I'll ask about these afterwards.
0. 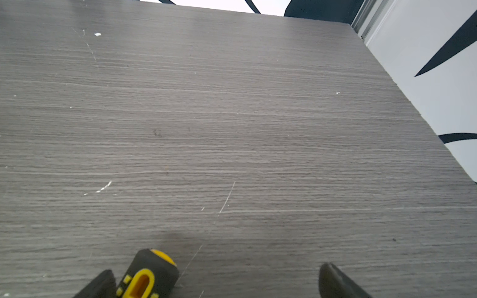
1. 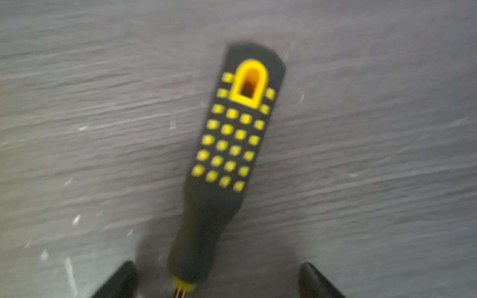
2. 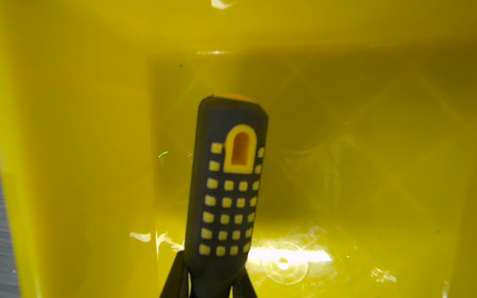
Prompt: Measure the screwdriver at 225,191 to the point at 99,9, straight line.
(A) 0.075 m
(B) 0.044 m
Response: A

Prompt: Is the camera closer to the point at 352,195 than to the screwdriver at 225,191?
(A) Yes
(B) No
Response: B

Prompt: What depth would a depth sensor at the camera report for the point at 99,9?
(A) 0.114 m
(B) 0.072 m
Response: B

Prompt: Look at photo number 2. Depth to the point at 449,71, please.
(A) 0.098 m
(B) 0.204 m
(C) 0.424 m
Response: A

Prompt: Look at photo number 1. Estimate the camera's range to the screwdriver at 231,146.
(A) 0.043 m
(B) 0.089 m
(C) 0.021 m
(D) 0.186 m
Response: B

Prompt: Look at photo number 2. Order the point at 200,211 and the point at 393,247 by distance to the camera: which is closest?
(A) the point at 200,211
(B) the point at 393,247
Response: A

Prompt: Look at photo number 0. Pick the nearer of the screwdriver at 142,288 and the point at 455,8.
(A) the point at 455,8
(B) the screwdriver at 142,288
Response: B

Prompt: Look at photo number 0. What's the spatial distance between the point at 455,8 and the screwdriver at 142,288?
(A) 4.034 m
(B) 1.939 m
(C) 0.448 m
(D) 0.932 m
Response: C

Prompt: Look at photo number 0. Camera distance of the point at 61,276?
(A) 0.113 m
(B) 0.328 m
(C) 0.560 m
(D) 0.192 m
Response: A

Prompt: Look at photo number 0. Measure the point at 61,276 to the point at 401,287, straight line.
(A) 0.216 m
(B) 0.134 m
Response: A

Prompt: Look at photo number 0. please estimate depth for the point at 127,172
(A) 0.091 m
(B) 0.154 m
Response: B

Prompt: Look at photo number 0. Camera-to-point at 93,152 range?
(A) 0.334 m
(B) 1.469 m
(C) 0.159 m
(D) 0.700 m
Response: C

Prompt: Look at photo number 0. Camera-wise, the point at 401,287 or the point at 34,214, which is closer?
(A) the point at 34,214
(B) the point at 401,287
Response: A

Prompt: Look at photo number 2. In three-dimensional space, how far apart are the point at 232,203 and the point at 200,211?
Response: 0.010 m.

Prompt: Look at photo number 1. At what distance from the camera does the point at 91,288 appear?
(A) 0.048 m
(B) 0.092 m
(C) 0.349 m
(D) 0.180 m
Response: B

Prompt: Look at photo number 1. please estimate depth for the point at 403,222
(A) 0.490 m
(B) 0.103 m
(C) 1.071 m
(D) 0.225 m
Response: B

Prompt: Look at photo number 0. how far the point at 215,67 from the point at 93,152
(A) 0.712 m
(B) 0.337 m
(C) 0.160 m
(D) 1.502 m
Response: C

